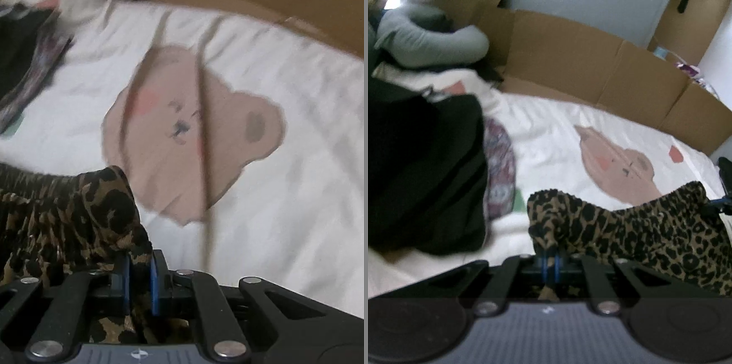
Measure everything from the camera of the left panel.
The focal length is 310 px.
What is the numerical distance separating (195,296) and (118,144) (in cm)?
23.9

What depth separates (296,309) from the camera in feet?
0.25

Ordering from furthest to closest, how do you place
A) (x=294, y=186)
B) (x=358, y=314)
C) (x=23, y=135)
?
(x=23, y=135) > (x=294, y=186) > (x=358, y=314)

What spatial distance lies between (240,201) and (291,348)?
0.640 ft

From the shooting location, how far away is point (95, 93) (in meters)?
0.35

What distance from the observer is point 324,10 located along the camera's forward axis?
0.34 meters

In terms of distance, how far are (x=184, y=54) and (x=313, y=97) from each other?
0.16 m

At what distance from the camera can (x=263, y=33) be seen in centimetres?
35.9

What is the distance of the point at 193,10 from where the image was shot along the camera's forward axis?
40.6cm

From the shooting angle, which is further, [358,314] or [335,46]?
[335,46]

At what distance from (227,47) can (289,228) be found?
238 millimetres

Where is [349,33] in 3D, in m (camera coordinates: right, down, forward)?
(0.227, -0.194, 0.333)

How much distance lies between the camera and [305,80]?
0.31 meters

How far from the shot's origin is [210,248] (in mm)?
232

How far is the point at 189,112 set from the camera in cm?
30.8

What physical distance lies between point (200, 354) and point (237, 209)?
194 mm

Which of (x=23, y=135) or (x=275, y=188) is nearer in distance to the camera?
(x=275, y=188)

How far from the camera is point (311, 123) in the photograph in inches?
10.90

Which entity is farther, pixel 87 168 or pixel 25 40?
pixel 25 40

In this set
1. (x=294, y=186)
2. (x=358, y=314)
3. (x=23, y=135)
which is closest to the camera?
(x=358, y=314)

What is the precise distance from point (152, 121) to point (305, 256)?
0.20 metres

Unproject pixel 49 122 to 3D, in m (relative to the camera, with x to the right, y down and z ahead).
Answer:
(-0.156, -0.071, 0.339)

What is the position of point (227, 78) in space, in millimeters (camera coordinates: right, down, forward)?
(52, -113, 327)
